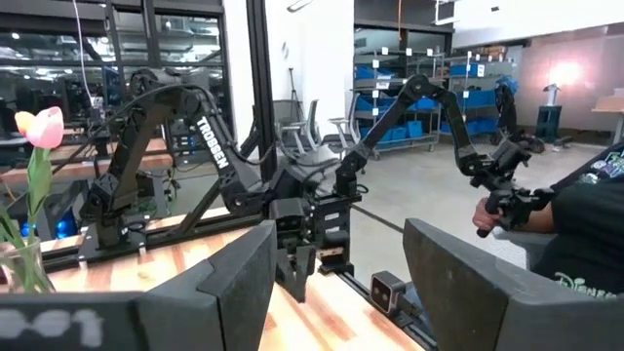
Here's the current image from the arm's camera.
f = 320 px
> Looking at the image, is the bloom situated on the gripper's left or right?
Left
> Along the approach direction, how far is the bloom past the fingertips?
About 24.5 centimeters
